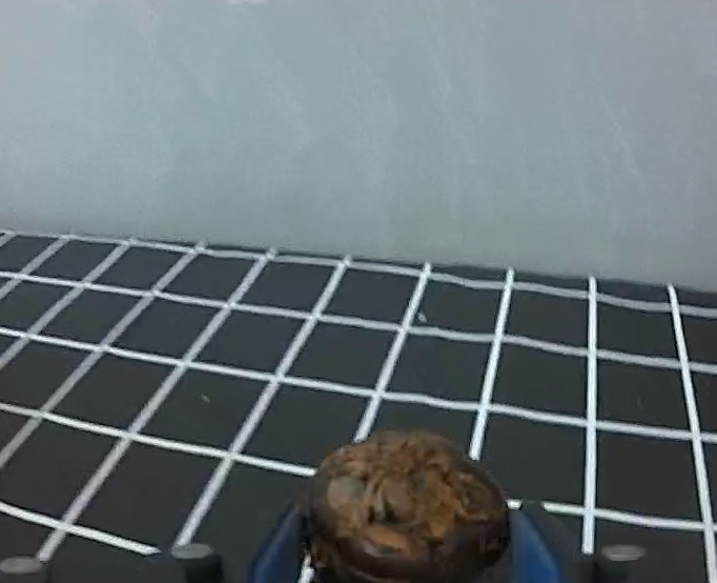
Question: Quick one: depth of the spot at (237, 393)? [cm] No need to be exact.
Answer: Around 29 cm

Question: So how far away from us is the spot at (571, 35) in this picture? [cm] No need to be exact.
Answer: Around 35 cm

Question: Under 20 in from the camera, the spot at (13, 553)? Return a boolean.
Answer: True

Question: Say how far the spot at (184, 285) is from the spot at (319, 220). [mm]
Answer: Around 91 mm

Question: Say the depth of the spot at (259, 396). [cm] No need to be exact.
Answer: Around 29 cm

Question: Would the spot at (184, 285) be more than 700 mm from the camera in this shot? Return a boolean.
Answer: False

